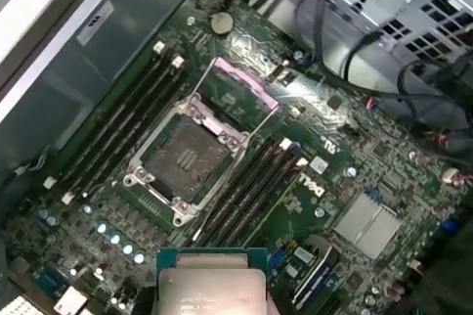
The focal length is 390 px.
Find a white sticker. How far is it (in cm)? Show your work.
Location: (99, 23)
Edges: (79, 41), (111, 3)
Size in the image = sqrt((111 - 79)**2 + (41 - 3)**2) = 50 px
Physical size ~ 3.0 cm
Distance from the camera = focal length * physical size / size in the image = 390 * 3.0 / 50 = 23.4 cm
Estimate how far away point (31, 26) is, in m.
0.192
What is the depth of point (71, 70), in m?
0.253
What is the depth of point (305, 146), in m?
0.344
